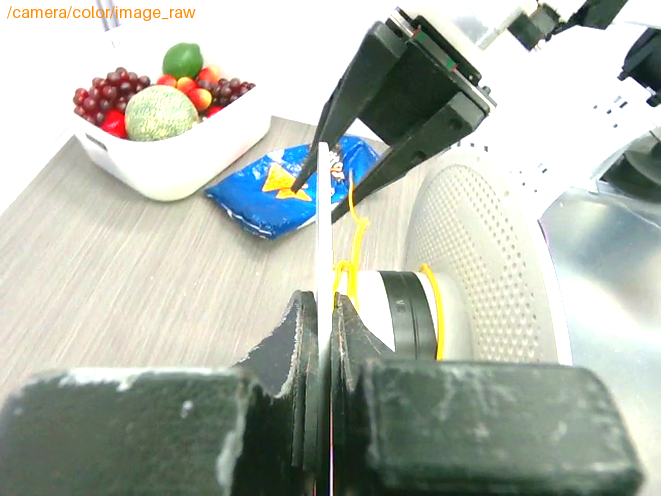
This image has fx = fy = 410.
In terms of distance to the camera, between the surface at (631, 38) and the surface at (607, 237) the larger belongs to the surface at (607, 237).
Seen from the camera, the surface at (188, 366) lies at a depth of 527 mm.
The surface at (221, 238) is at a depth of 650 mm.
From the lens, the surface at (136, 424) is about 32 mm away.
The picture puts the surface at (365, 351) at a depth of 89 mm.
